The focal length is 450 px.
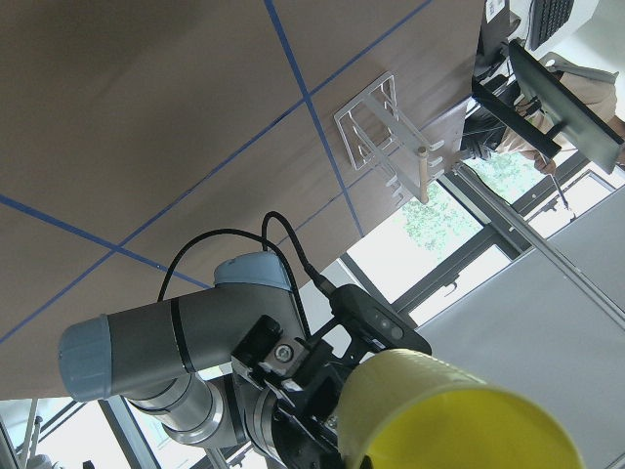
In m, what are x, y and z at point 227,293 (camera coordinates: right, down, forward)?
(-0.084, 0.055, 0.445)

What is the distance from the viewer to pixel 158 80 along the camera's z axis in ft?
1.79

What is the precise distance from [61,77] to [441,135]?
99.3cm

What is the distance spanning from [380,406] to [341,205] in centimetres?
102.2

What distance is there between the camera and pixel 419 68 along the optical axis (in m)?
0.90

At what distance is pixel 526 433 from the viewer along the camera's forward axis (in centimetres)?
18.7

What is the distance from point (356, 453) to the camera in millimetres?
157

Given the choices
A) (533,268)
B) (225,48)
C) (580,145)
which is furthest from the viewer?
(533,268)

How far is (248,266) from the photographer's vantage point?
0.47 meters

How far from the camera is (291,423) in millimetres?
317

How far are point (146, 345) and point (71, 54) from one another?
0.30 meters

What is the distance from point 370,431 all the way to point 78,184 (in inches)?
21.86

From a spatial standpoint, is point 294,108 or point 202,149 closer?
point 202,149

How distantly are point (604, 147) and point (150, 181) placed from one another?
944 mm

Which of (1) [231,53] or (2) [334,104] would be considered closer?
(1) [231,53]

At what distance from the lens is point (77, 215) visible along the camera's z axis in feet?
2.06

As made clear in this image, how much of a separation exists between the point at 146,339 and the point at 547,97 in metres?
1.04

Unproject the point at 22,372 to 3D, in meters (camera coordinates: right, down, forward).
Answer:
(-0.538, 0.252, 0.839)

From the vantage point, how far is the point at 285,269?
0.49 metres

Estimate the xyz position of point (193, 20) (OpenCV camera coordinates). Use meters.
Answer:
(-0.135, -0.246, 0.513)

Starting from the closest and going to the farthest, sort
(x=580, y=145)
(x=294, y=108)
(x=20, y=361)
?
(x=294, y=108) → (x=20, y=361) → (x=580, y=145)

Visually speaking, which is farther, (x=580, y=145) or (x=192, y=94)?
(x=580, y=145)

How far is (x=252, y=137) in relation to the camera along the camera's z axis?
73.7 cm
